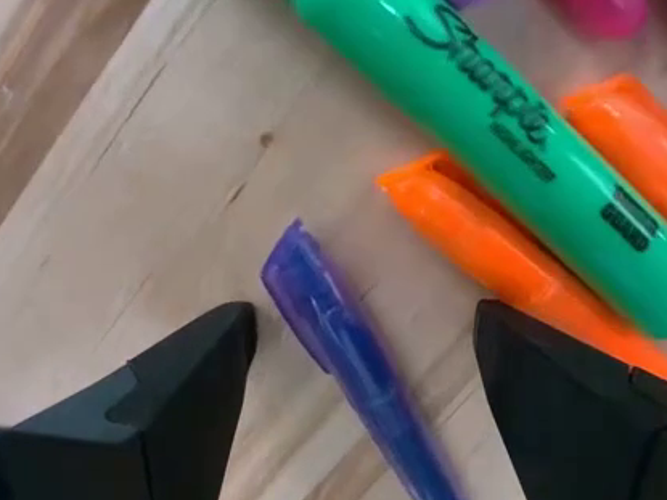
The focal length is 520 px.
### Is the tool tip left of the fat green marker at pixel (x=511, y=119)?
yes

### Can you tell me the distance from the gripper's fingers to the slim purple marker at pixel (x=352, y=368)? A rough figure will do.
2 cm.

